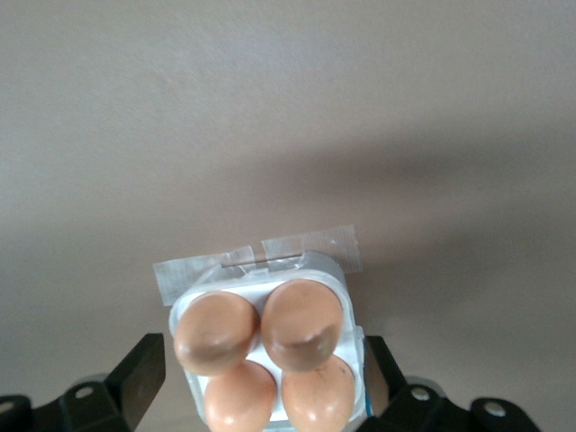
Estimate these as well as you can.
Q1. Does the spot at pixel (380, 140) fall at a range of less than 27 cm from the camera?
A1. yes

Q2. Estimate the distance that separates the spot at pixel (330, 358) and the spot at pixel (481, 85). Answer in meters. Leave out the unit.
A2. 0.169

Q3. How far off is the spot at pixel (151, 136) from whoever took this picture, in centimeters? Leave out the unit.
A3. 20.5

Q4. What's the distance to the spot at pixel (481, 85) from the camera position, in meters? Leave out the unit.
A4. 0.184

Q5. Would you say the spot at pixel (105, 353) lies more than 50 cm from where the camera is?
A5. no

